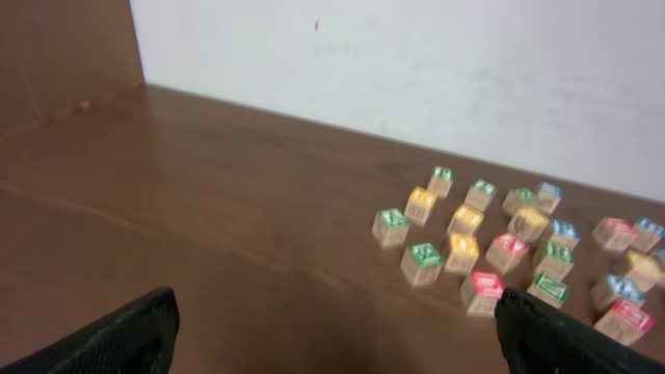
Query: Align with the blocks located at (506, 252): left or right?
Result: Right, that's it.
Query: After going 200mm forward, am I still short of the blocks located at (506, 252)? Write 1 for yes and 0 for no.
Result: 1
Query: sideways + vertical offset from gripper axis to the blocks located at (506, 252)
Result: Move 193mm right and 160mm down.
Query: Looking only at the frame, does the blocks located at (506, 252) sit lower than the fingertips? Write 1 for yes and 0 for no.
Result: 0.
